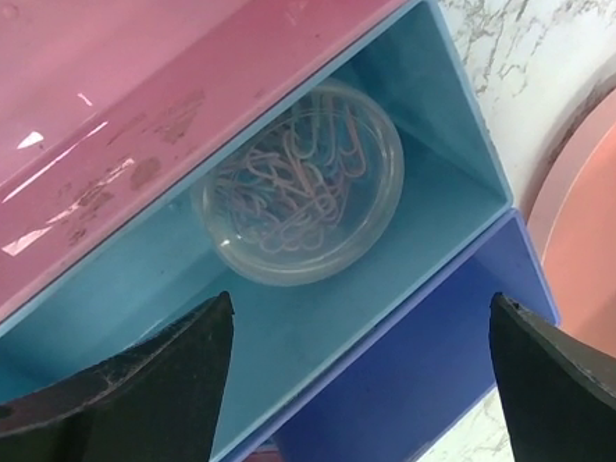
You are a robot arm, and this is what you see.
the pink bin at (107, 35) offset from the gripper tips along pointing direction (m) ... 0.06
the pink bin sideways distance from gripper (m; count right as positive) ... -0.07
